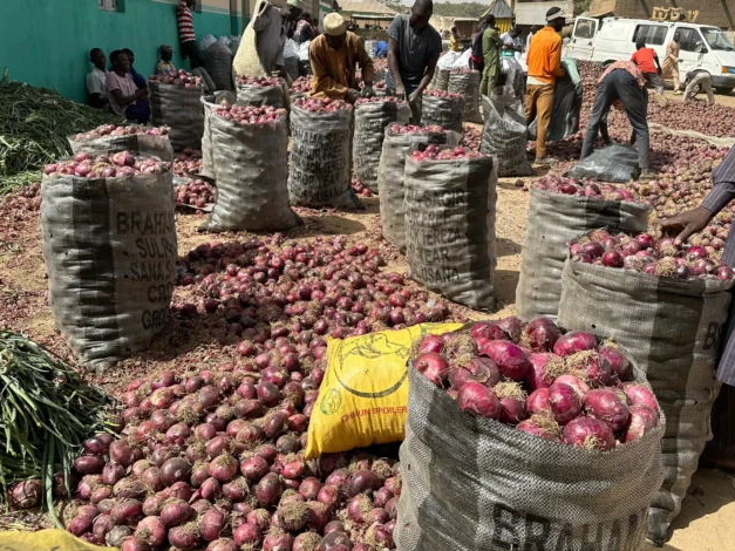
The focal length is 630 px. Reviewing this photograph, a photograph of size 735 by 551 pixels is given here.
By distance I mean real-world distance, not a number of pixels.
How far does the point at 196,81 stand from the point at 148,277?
17.7 ft

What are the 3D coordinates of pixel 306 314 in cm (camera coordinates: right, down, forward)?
(-39, 25, 401)

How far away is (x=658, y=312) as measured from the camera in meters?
2.31

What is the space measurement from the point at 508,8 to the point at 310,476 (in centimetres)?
2687

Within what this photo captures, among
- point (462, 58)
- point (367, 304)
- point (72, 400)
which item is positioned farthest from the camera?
point (462, 58)

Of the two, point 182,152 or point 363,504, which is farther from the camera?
point 182,152

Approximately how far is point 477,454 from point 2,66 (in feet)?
28.7

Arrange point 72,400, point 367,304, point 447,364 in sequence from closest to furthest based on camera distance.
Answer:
point 447,364
point 72,400
point 367,304

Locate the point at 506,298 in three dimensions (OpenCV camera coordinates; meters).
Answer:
(1.08, 0.18, 4.81)

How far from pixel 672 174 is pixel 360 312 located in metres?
5.83

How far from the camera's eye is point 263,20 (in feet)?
29.8

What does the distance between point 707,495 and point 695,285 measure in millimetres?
1171

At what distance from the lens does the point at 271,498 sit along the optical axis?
8.23 ft

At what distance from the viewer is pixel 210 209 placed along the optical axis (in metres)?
6.08

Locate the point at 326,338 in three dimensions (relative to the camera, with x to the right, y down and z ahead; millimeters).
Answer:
(-238, 367, 3680)

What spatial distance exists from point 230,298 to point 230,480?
1912 mm

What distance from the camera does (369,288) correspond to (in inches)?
177

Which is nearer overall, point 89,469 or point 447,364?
point 447,364

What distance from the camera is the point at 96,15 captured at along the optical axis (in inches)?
401

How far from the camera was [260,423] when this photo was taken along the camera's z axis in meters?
2.84

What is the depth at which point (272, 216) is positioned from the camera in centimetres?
567

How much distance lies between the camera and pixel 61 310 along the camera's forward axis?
355cm
